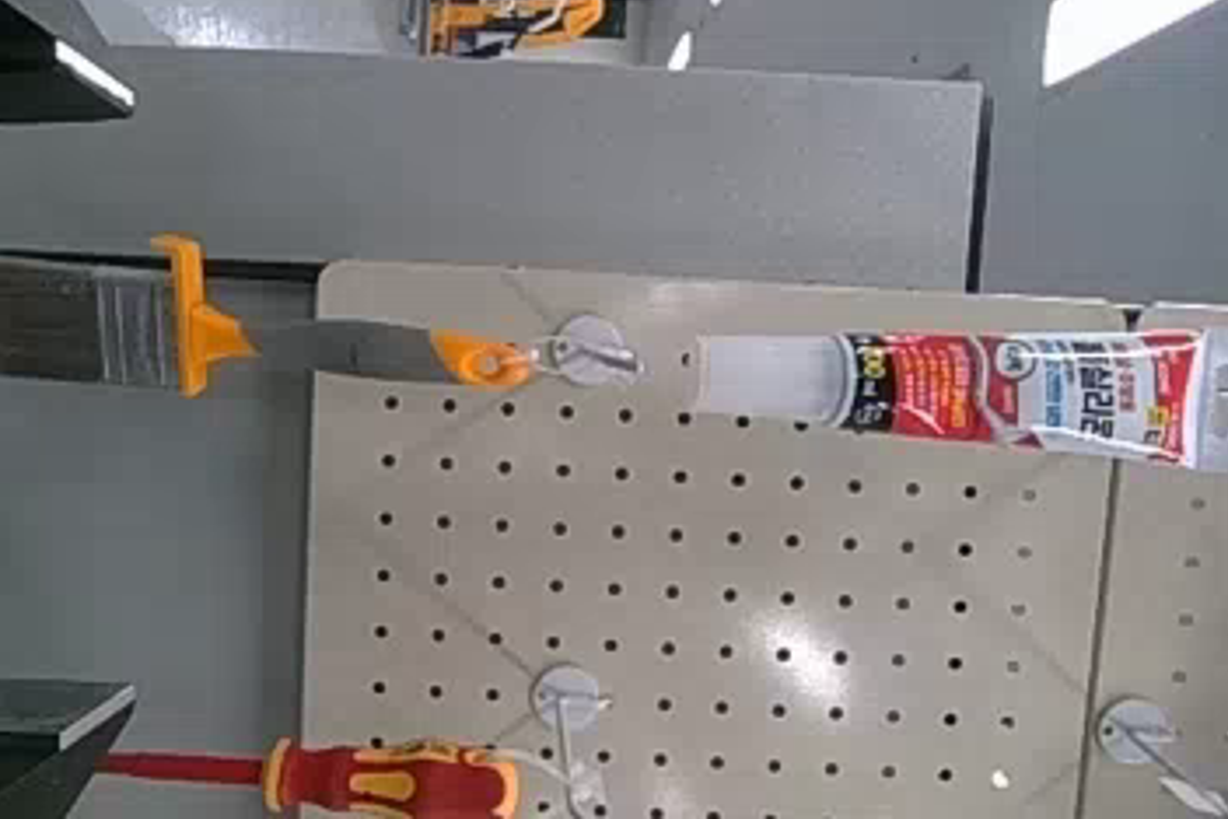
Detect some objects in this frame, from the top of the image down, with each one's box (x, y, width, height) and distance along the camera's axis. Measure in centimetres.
1. beige pegboard: [304, 262, 816, 557], 37.6 cm
2. metal pegboard hook: [528, 315, 116, 70], 36.5 cm
3. metal pegboard hook: [532, 665, 80, 154], 37.8 cm
4. red screwdriver: [98, 738, 420, 81], 29.0 cm

